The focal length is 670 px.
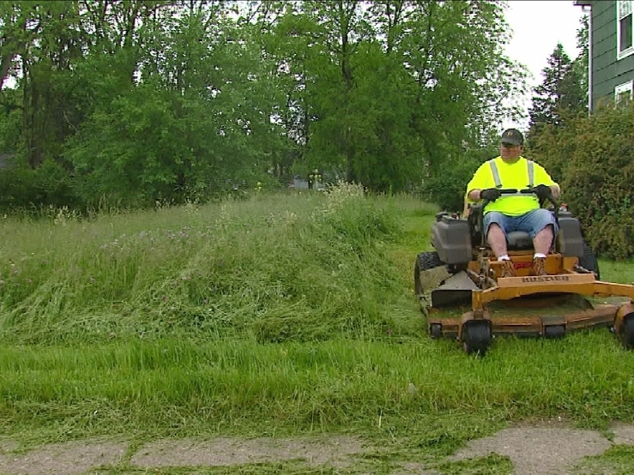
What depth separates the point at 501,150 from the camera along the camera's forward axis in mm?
6021

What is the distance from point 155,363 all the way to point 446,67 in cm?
2598

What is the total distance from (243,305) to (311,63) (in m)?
24.0

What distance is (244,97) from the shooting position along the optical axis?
2195 cm

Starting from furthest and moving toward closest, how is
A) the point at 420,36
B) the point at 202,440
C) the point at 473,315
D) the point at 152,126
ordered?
the point at 420,36, the point at 152,126, the point at 473,315, the point at 202,440

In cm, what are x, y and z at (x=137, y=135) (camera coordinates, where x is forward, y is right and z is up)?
(2109, -561, 321)

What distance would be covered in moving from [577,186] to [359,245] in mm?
3409

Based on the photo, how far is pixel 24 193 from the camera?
74.1 ft

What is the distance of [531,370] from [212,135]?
18.1 meters

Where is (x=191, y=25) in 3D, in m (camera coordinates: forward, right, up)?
(21.68, -4.03, 6.83)

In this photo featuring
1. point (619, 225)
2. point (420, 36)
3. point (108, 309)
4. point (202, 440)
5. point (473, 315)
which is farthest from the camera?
point (420, 36)

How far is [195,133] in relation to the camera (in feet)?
69.1

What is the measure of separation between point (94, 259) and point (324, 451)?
4.26 meters

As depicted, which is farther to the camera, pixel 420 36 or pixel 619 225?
pixel 420 36

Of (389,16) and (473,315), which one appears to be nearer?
(473,315)

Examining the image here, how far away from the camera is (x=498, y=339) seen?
5.05 meters

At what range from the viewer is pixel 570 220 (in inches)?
220

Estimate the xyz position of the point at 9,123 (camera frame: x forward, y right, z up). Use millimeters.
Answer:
(31334, -14309, 5282)

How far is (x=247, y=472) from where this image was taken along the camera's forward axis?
3.50 meters

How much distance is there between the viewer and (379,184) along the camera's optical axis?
28.9 m

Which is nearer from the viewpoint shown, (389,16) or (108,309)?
(108,309)

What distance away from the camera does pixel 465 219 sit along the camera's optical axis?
236 inches

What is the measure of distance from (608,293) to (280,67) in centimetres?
2700
